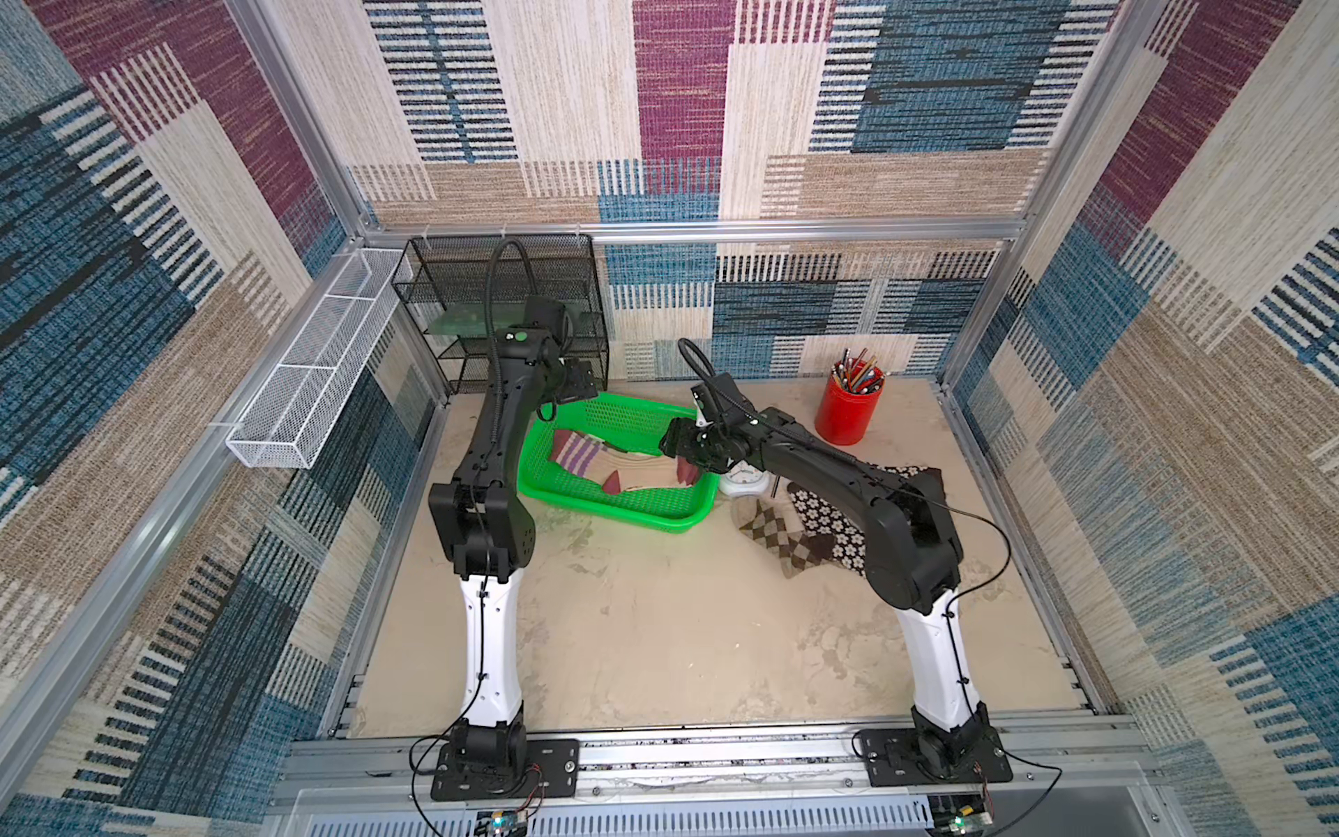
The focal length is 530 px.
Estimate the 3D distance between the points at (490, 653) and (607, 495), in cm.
42.7
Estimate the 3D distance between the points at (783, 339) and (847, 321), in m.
0.141
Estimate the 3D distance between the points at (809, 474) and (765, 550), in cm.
34.4
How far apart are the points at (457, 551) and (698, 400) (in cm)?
38.1
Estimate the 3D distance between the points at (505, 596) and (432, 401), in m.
0.770
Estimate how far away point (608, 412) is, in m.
1.092
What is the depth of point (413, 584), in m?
0.938
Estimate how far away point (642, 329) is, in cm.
115.8
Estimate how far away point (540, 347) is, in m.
0.685
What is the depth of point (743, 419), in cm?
76.3
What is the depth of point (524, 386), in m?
0.663
